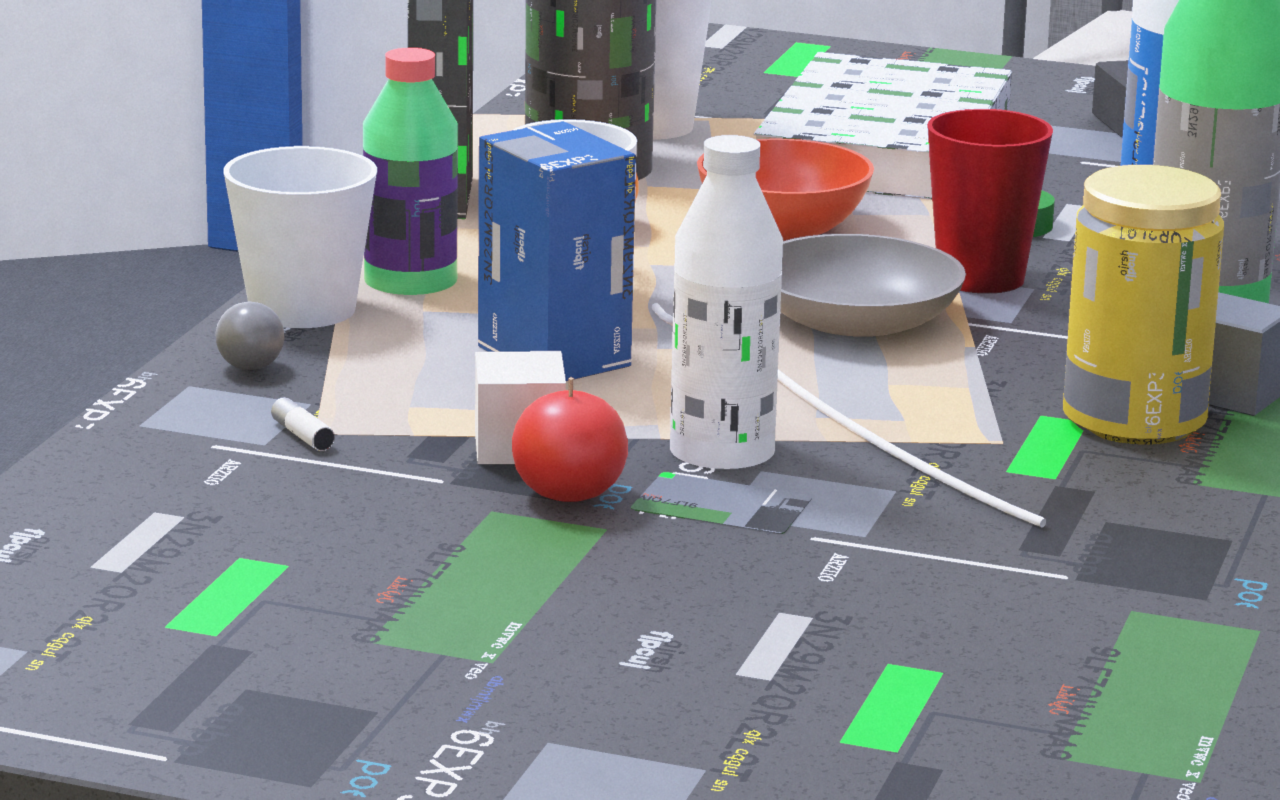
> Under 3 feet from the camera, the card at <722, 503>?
No.
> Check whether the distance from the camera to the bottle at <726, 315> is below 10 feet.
Yes.
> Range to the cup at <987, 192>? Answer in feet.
7.1
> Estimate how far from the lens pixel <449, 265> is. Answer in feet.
7.1
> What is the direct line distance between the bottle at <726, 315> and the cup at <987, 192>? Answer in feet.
1.1
